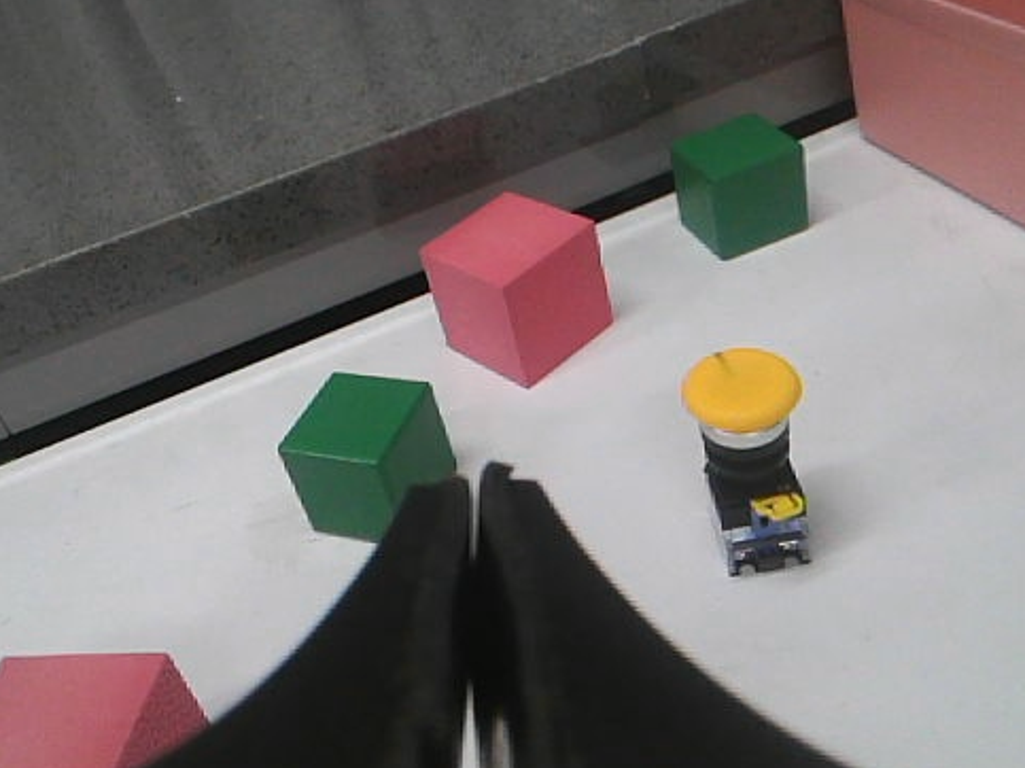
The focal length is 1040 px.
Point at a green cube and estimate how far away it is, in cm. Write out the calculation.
Position in the image: (368, 440)
Endpoints: (303, 505), (430, 389)
Apparent size = √((430 - 303)² + (505 - 389)²) = 172 px
True size ≈ 7.1 cm
Depth = focal length × true size / apparent size = 1040 × 7.1 / 172 = 42.9 cm
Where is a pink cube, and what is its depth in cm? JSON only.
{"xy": [518, 281], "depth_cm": 45.7}
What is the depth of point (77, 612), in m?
0.440
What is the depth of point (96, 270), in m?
0.499
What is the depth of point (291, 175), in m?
0.506
